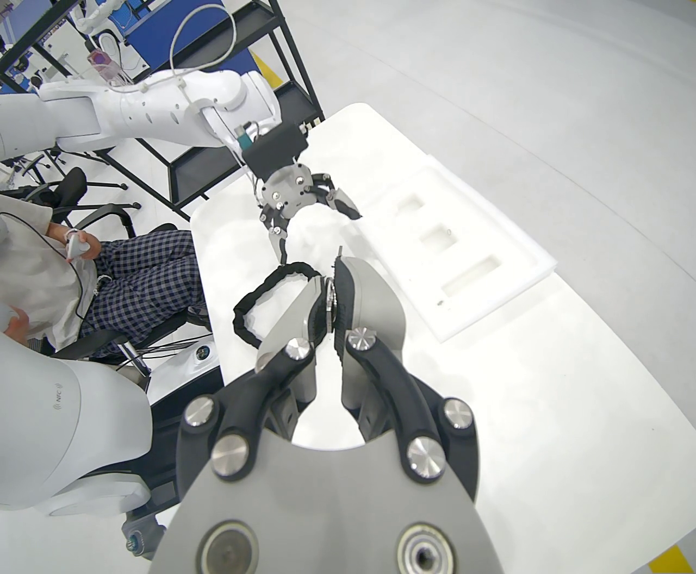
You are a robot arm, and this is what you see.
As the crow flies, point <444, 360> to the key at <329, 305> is 35 cm.
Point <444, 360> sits 40 cm from the camera.
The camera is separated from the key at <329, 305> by 11 cm.
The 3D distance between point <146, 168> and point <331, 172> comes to 253 cm.
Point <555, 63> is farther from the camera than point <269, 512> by 126 cm.
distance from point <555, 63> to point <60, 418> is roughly 239 cm
